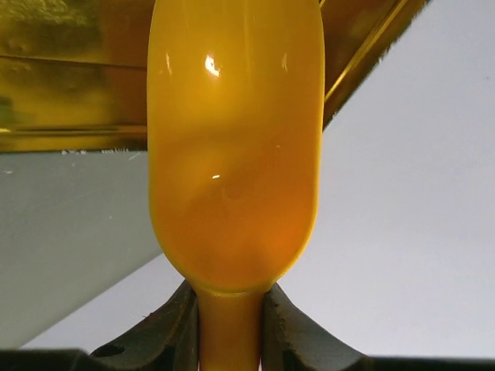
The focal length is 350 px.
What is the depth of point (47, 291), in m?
0.502
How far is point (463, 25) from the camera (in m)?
0.324
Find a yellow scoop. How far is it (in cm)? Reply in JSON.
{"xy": [236, 65], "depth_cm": 8.9}
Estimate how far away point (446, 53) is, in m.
0.344
